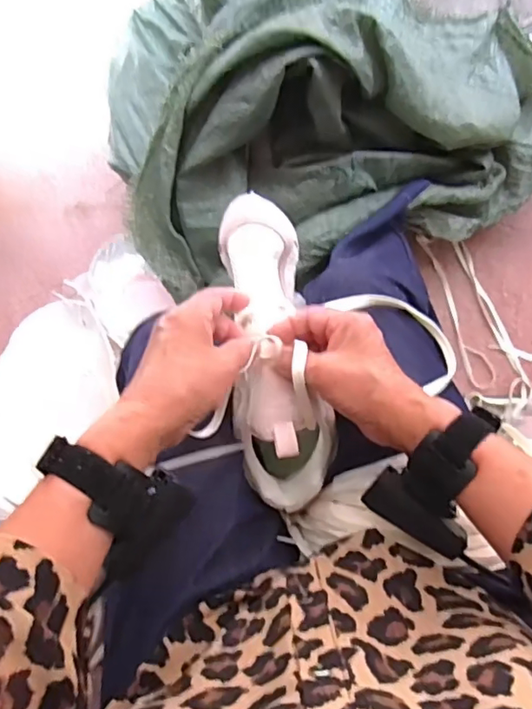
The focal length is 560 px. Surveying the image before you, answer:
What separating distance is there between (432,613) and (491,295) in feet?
2.159

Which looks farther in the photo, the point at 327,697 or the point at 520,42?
the point at 520,42

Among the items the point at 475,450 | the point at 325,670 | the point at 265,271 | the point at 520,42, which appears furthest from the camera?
the point at 520,42

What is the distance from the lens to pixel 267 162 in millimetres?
801

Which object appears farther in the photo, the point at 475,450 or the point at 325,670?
the point at 475,450

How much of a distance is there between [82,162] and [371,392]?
0.822 m

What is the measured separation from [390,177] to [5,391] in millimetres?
554

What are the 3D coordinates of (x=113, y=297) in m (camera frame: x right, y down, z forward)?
(-0.227, -0.085, 0.834)

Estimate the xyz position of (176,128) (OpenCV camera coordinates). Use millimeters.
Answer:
(-111, -281, 699)

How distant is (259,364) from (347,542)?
0.141 m

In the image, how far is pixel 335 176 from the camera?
2.491 feet

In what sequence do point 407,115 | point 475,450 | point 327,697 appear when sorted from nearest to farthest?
point 327,697
point 475,450
point 407,115

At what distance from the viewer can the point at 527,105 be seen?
0.914 metres

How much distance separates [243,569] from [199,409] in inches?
5.70

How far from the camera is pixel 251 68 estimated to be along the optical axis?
655 millimetres

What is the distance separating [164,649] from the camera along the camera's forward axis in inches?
15.21

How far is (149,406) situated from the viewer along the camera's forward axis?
32.3 cm

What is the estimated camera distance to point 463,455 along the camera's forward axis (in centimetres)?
32.4

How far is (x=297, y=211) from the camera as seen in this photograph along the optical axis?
763 mm

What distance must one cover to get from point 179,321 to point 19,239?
2.454 feet

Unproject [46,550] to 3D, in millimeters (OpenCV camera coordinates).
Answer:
(-109, 97, 279)

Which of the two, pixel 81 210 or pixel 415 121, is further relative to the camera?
pixel 81 210

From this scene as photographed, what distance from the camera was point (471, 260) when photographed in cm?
90.0
